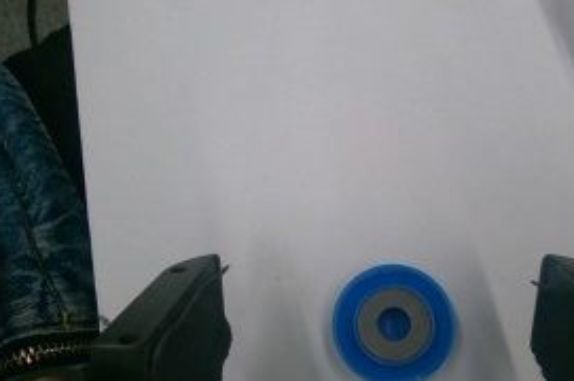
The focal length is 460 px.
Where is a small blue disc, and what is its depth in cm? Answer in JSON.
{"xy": [392, 316], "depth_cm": 11.3}
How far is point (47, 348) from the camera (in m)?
0.16
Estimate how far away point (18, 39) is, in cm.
92.4
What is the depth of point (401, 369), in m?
0.11
